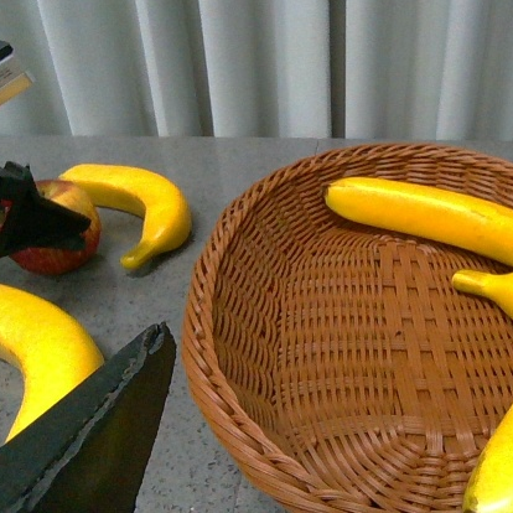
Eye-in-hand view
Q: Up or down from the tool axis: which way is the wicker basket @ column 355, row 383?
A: For pointing at the wicker basket @ column 355, row 383, the required vertical shift in the tool frame is down.
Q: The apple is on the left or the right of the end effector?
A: To line up with the apple, the gripper must shift left.
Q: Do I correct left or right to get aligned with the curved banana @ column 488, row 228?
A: The side of the gripper that the curved banana @ column 488, row 228 is on is the right.
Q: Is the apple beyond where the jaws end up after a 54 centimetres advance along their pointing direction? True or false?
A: False.
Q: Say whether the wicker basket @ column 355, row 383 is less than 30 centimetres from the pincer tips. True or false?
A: True.
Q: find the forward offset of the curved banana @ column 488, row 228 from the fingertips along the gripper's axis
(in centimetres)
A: The approach-axis offset between the TCP and the curved banana @ column 488, row 228 is 22.5 centimetres.
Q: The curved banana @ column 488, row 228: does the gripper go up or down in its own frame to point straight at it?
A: For pointing at the curved banana @ column 488, row 228, the required vertical shift in gripper coordinates is down.
